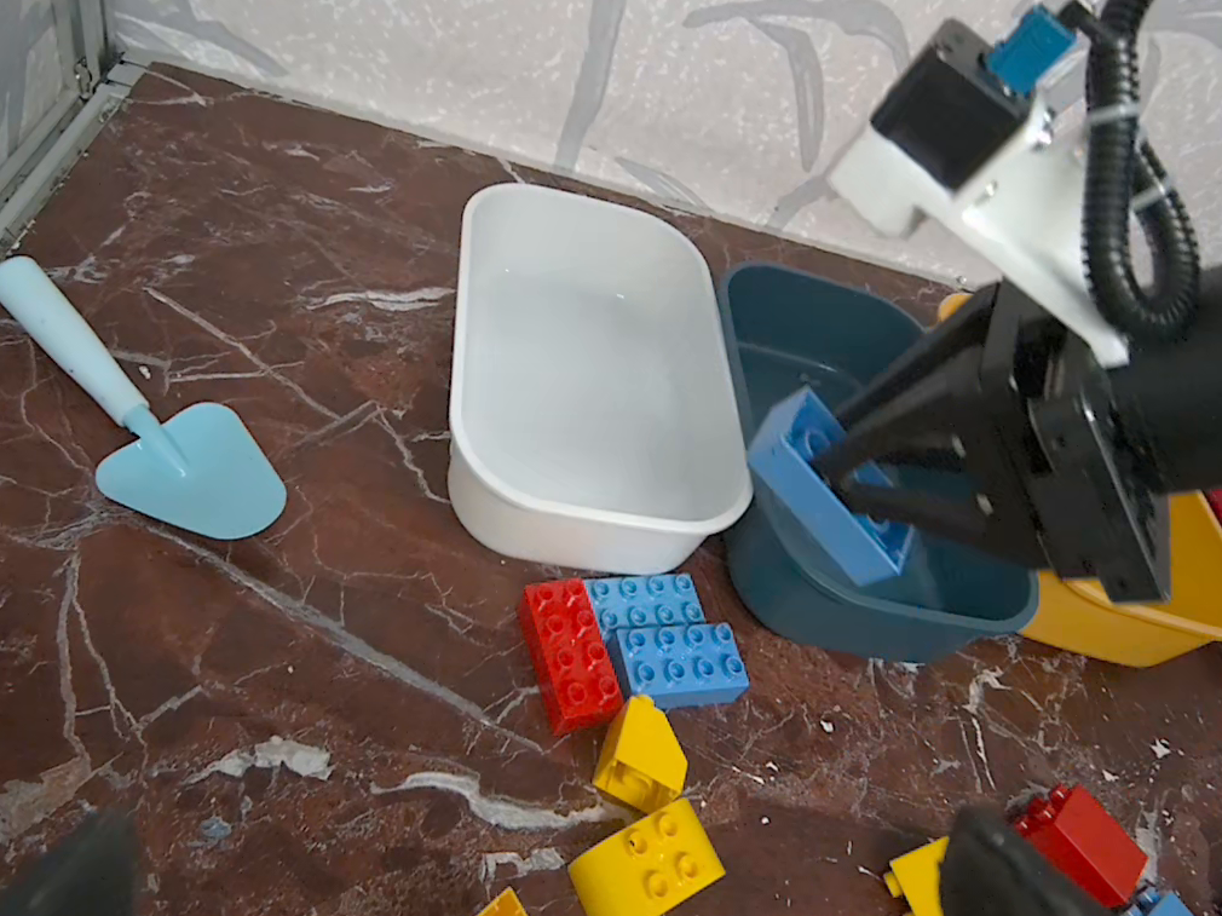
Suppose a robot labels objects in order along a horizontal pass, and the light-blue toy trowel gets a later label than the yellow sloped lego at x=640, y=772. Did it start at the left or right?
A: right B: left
A

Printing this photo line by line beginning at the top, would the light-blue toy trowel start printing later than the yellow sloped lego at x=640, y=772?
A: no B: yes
A

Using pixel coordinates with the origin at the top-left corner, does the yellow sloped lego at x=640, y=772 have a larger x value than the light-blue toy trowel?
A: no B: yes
B

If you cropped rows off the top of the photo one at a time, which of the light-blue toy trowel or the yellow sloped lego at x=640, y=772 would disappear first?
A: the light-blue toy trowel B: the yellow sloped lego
A

